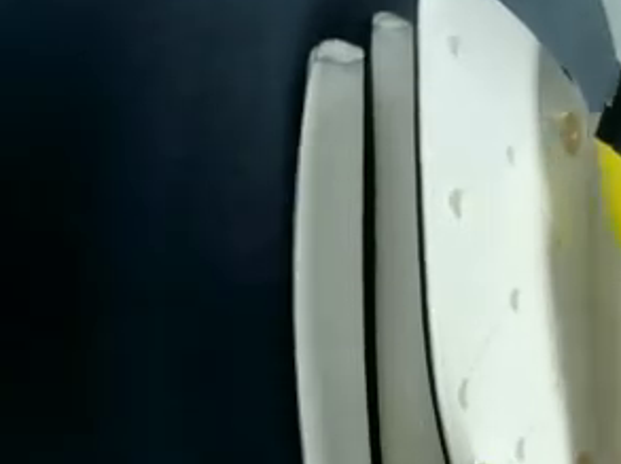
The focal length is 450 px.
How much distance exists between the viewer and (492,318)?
0.117 meters

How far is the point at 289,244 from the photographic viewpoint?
0.146 metres

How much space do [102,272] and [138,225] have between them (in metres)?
0.016

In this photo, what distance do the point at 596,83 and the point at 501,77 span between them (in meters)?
0.261

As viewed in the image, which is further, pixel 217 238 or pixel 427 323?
pixel 217 238

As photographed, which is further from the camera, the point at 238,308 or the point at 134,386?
the point at 238,308

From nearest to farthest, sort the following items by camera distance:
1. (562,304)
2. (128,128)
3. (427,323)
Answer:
(427,323), (128,128), (562,304)

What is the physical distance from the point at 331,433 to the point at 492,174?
0.098m

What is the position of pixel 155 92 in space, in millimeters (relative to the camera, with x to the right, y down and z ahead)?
(-51, -44, 132)

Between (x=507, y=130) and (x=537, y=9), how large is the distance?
0.220 m

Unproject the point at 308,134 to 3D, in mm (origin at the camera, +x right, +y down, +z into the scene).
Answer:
(-2, -34, 156)

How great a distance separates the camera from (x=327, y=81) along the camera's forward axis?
0.537 feet

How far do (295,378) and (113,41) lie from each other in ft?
0.402

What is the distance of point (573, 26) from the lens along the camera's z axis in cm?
31.8

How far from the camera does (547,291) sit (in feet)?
0.463

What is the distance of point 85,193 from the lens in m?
0.116

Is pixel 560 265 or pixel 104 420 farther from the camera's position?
pixel 560 265

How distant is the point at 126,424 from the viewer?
0.357ft

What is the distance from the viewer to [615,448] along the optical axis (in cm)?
12.4

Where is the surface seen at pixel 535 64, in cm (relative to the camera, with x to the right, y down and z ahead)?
(8.7, -7.3, 16.1)

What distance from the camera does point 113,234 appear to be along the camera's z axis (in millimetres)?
119

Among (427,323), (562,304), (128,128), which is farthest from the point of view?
(562,304)

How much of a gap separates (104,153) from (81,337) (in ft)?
0.163
